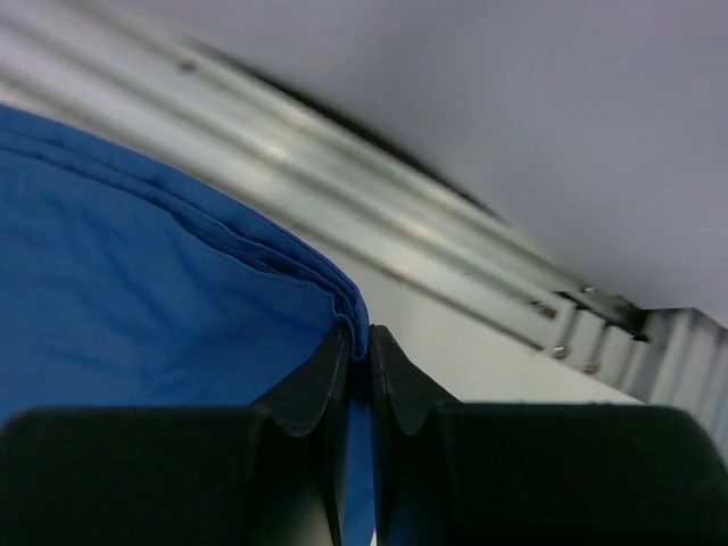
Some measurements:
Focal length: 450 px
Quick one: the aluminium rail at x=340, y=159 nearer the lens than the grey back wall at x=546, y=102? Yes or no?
no

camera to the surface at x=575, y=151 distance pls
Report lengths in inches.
approx. 8in

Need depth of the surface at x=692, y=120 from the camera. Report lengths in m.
approx. 0.16m

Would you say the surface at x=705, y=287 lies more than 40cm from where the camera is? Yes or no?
no

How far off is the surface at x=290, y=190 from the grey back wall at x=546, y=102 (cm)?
approx. 15cm

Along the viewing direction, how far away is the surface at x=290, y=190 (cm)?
approx. 28cm

